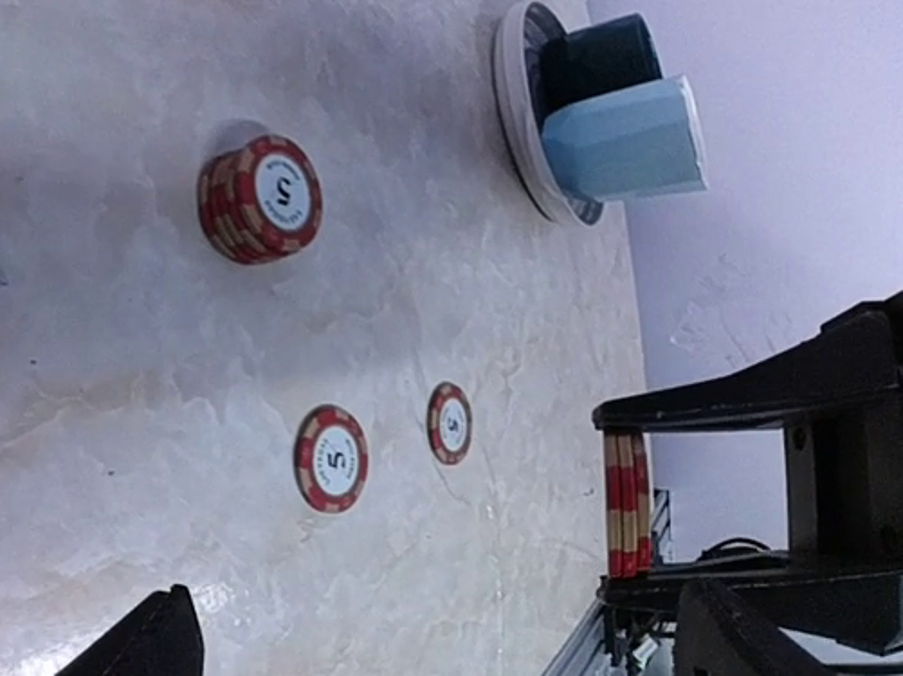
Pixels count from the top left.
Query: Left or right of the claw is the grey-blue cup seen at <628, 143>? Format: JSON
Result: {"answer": "right"}
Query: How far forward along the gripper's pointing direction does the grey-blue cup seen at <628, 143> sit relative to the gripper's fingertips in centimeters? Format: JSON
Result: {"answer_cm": 34.4}
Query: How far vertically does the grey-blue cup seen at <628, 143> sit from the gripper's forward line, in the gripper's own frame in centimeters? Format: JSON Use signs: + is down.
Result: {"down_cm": -1.2}
